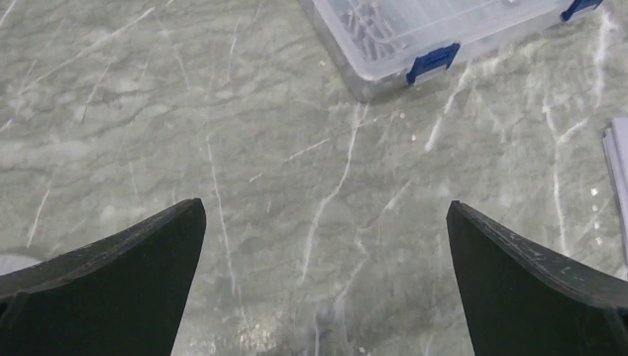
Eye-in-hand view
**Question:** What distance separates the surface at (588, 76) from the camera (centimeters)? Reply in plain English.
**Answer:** The z-distance from the camera to the surface at (588, 76) is 27.1cm.

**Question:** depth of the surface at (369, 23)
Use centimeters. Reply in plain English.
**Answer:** In this image, the depth of the surface at (369, 23) is roughly 22.8cm.

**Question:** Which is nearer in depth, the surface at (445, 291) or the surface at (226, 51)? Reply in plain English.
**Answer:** Checking the surface at (445, 291) against the surface at (226, 51), the one with less depth is the surface at (445, 291).

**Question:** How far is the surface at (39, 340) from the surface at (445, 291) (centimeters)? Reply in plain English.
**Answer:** The distance separating the surface at (39, 340) and the surface at (445, 291) is roughly 18.9cm.

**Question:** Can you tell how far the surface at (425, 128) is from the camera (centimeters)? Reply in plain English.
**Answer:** The camera's distance to the surface at (425, 128) comes out to 25.4cm.

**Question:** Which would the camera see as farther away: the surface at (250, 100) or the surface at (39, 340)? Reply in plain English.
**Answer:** Of the surface at (250, 100) and the surface at (39, 340), the one sitting further away is the surface at (250, 100).

